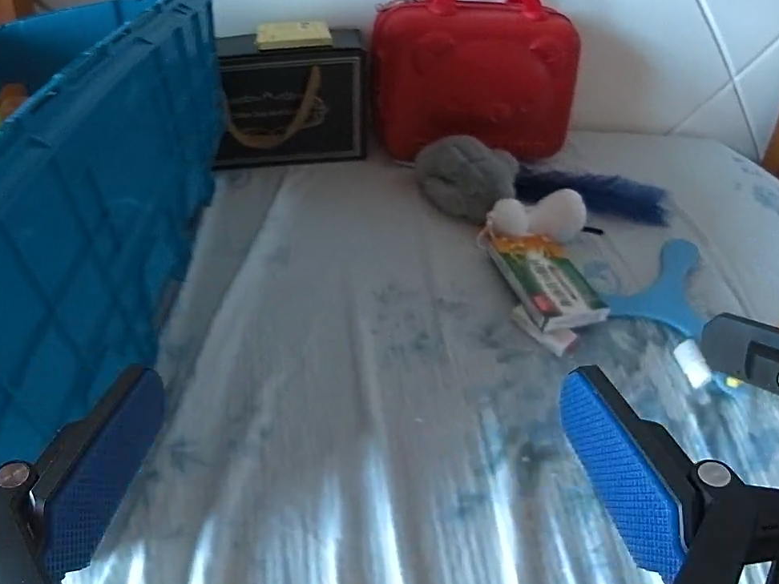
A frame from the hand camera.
The grey plush at column 464, row 175 sits, compared with the blue crate at column 42, row 266, to the right in the photo.
With the grey plush at column 464, row 175 as reference, camera depth of the blue crate at column 42, row 266: closer.
The way the grey plush at column 464, row 175 must go, vertically in the frame, to land at the blue crate at column 42, row 266 is down.
